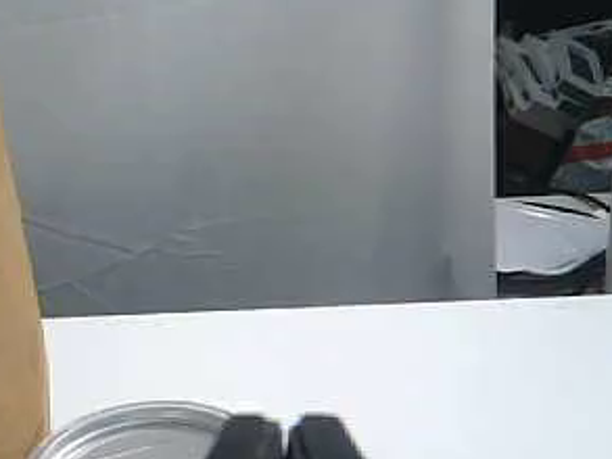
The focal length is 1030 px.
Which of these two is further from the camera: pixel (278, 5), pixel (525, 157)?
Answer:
pixel (525, 157)
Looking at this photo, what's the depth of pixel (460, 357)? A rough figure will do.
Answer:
0.65 metres
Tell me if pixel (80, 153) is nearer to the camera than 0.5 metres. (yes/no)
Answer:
no
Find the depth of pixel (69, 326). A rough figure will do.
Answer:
0.70 metres
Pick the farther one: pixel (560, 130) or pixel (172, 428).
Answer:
pixel (560, 130)
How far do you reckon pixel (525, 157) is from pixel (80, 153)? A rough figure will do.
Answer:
2.80 metres
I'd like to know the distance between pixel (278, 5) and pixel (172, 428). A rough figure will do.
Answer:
0.62 metres
